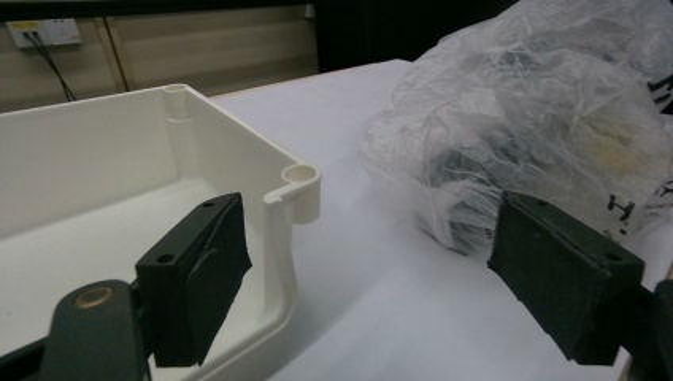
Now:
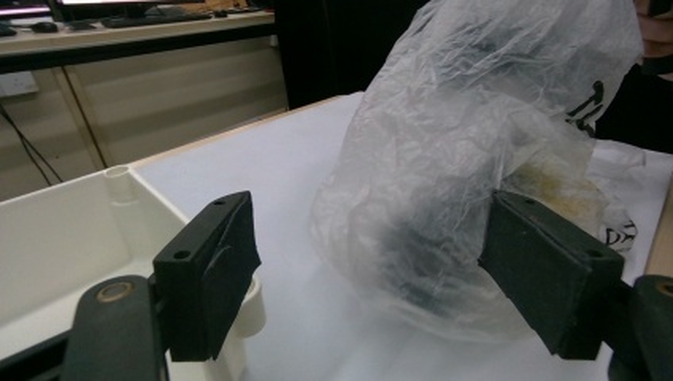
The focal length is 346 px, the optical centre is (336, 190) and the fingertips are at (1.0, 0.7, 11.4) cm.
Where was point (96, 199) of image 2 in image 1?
[150, 112]
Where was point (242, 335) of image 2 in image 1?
[299, 221]
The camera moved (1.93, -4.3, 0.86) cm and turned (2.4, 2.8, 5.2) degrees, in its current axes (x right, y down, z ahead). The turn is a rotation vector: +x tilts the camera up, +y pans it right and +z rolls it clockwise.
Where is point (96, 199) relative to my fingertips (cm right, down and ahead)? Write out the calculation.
Same point in image 1: (150, 112)
Lens distortion: small
Corrected for the turn = (150, 112) rotated by (-2.4, -2.8, -5.2) degrees = (123, 143)
Shift in y = 143 - 199 = -56 px
Pixels from centre = 143 - 190 = -47 px
Depth = (focal length * move down - pixels from centre * move ahead) / shift = (346 * (-4.3) - (-47) * 0.86) / (-56) = (-1487.8 - (-40.42)) / (-56) = -1447.38 / (-56) = 25.8 cm
Right of the camera ≈ -18.1 cm
Down from the camera ≈ 0.6 cm
Offset = (right, down, depth) - fingertips = (-18.1, 0.6, 25.8) - (1.0, 0.7, 11.4) = (-19.1, -0.1, 14.4) cm
Is that point where the fingertips would close? no
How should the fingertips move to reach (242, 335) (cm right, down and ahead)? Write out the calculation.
Same point in image 1: (299, 221)
Lens distortion: small
Corrected for the turn = (299, 221) rotated by (-2.4, -2.8, -5.2) degrees = (285, 240)
Shift in y = 240 - 335 = -95 px
Pixels from centre = 240 - 190 = 50 px
Depth = (focal length * move down - pixels from centre * move ahead) / shift = (346 * (-4.3) - 50 * 0.86) / (-95) = (-1487.8 - 43) / (-95) = -1530.8 / (-95) = 16.1 cm
Right of the camera = (x - centre x) * depth / focal length = (242 - 336) * 16.1 / 346 = -4.4 cm
Down from the camera = (y - centre y) * depth / focal length = (335 - 190) * 16.1 / 346 = 6.7 cm
Offset = (right, down, depth) - fingertips = (-4.4, 6.7, 16.1) - (1.0, 0.7, 11.4) = (-5.4, 6.0, 4.7) cm
Is that point where the fingertips would close? no
